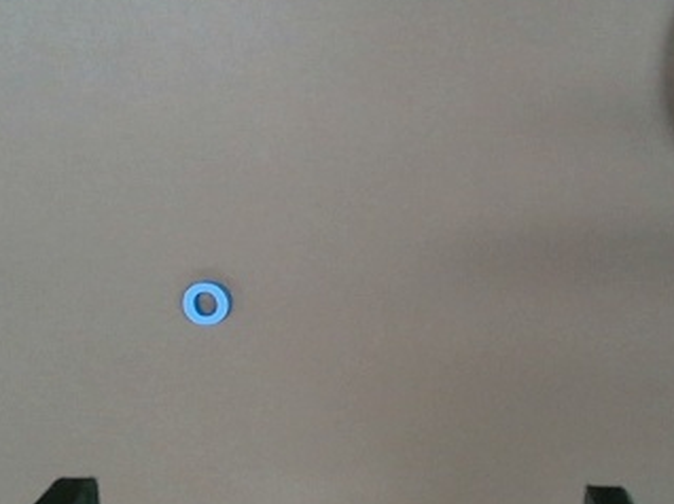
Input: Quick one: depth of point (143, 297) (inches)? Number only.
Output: 24.0
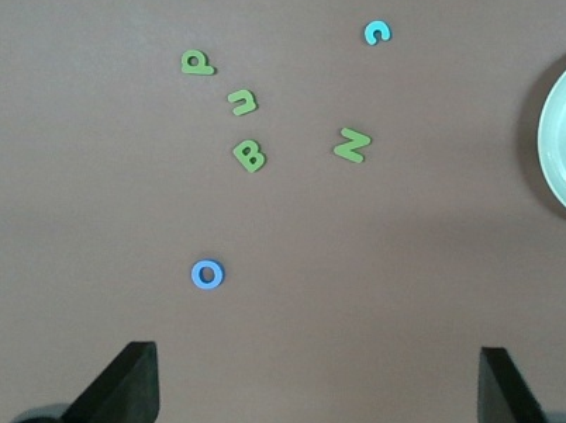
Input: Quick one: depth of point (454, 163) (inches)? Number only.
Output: 21.9
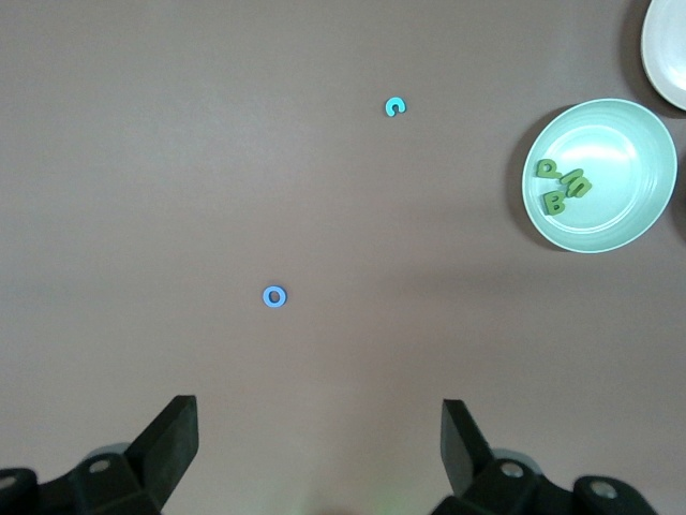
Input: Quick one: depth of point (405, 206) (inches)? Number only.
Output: 22.7
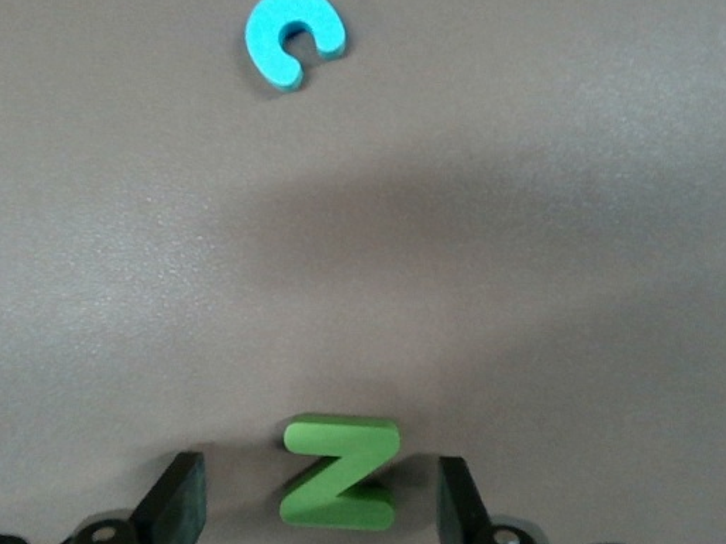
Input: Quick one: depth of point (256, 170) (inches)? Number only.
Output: 5.8
